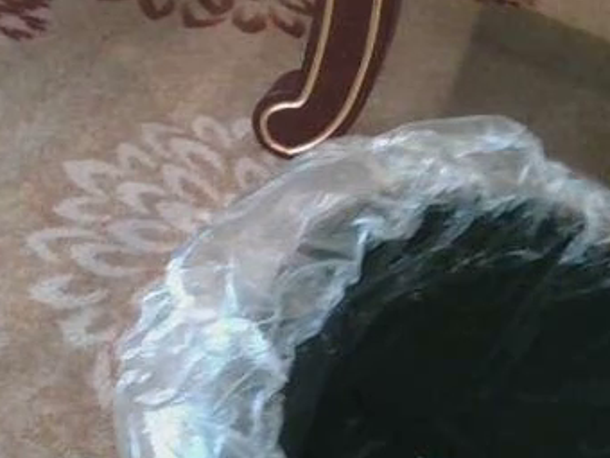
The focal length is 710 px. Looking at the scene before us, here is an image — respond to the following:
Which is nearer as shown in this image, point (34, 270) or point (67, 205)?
point (34, 270)

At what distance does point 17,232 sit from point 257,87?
0.353 m

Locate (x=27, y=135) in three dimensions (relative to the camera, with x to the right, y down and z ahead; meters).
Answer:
(-0.253, -0.086, 0.631)

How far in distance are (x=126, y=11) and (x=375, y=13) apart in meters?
0.351

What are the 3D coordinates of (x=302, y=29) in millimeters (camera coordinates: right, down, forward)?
(-7, -251, 941)

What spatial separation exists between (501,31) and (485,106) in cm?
24.1

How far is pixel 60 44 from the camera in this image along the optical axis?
75.1 cm

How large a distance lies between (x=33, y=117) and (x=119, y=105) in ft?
0.295

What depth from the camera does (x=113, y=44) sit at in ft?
2.567

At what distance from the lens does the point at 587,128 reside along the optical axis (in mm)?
973

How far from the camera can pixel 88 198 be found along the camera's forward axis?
597 millimetres

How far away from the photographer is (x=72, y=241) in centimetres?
55.5

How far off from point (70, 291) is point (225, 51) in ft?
1.377

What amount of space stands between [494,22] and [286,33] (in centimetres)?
37.9

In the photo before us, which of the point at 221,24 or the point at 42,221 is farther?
the point at 221,24

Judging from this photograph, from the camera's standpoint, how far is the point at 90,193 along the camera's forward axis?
602 mm

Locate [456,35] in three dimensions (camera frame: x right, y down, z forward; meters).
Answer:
(0.208, -0.269, 1.063)

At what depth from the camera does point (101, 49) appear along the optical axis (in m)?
0.769

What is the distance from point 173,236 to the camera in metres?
0.596

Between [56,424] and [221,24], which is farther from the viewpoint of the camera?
[221,24]

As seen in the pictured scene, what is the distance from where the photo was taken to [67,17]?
0.793 metres

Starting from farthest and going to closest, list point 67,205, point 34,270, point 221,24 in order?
point 221,24 → point 67,205 → point 34,270

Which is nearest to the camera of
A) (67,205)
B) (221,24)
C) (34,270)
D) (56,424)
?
(56,424)
